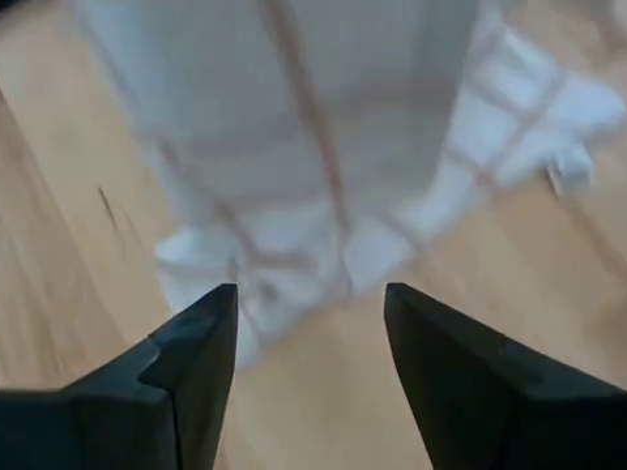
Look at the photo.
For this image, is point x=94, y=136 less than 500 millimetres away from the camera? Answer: Yep
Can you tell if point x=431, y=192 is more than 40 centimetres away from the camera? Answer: Nope
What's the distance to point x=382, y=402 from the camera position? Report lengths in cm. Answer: Estimated at 27.7 centimetres.
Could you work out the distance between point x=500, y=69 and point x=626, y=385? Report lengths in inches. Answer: I get 8.9 inches.
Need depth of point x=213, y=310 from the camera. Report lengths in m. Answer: 0.085 metres.
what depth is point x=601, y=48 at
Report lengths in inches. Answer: 13.0 inches from the camera.
